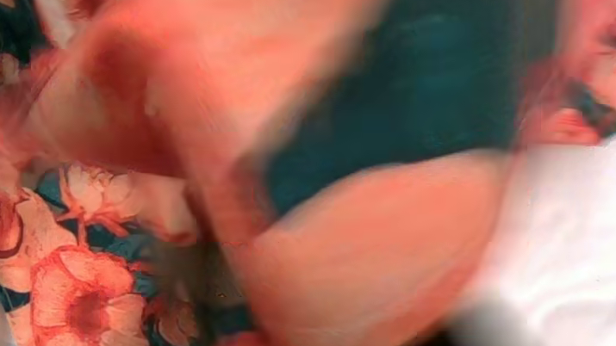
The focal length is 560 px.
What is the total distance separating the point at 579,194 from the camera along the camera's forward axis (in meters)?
0.412

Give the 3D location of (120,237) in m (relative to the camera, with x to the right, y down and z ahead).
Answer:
(-0.139, 0.048, 0.400)

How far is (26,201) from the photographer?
0.412m

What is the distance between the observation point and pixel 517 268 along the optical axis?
0.407 meters

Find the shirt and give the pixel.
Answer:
[320,169]

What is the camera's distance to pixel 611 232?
41.3 centimetres

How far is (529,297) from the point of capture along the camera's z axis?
0.409 m

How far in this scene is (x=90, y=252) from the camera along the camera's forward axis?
401 millimetres

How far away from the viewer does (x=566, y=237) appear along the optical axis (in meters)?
0.411

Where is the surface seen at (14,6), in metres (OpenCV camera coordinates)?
(-0.219, -0.125, 0.407)

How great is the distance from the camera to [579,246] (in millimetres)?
412
